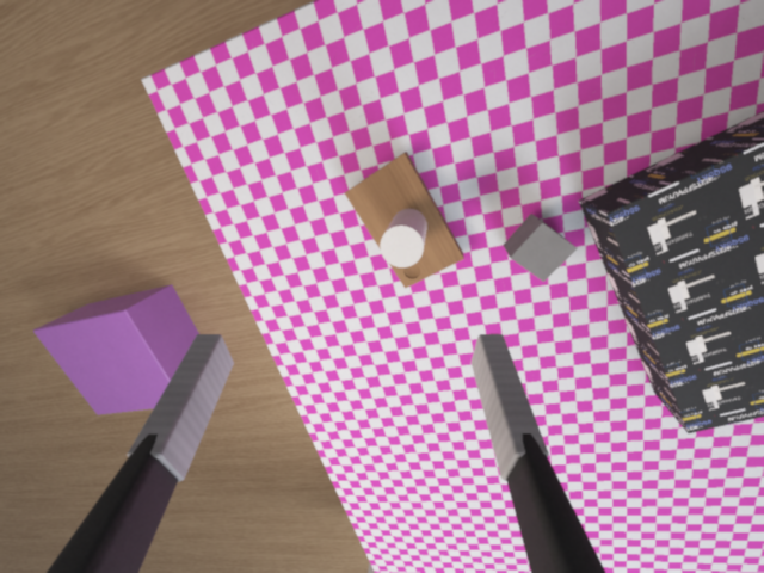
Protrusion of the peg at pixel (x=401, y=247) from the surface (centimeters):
6.5
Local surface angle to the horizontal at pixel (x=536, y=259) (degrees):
0
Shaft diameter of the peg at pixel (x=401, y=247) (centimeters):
3.3
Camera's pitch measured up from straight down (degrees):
26
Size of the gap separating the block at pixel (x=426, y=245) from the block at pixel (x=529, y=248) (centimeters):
3.8
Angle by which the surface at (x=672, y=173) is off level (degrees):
90
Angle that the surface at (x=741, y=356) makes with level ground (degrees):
0
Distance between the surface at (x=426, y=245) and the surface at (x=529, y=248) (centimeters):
8.9
